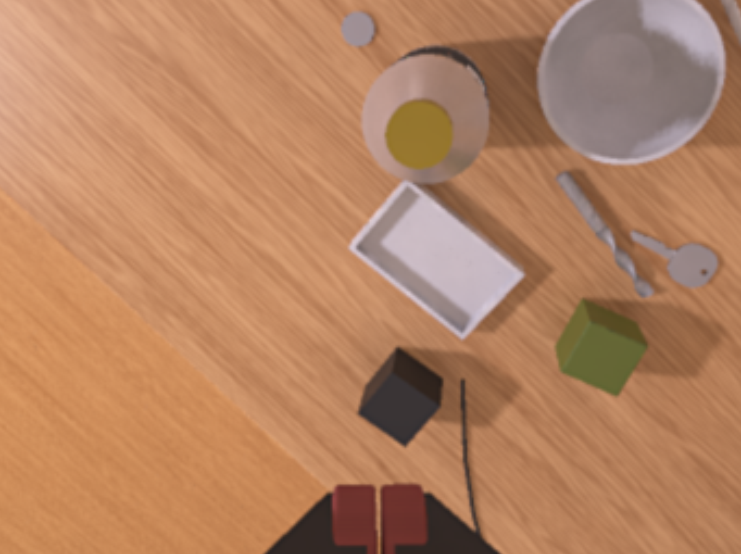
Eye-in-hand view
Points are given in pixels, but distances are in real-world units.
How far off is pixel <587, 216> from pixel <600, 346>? 0.08 metres
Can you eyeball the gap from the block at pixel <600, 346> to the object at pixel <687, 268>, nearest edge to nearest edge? 0.04 metres
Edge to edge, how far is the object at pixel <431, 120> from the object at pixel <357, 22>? 0.02 metres
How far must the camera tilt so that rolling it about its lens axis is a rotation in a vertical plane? 68 degrees
